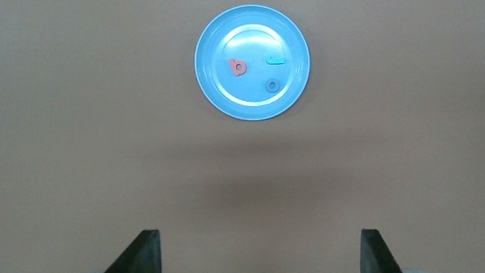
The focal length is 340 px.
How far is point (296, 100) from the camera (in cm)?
62.0
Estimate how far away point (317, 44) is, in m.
0.607
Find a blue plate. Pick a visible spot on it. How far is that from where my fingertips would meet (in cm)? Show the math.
Where the fingertips would meet: pixel (262, 236), depth ≈ 16.4 cm
Blue plate: pixel (252, 55), depth ≈ 60.1 cm
Forward = object depth − fingertip depth = 60.1 − 16.4 = 43.7 cm
Right of the fingertips ≈ -4.5 cm
Down from the fingertips ≈ -15.5 cm
Distance = √(forward² + right² + down²) = √(43.7² + (-4.5)² + (-15.5)²) = 46.6 cm
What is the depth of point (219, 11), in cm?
59.3
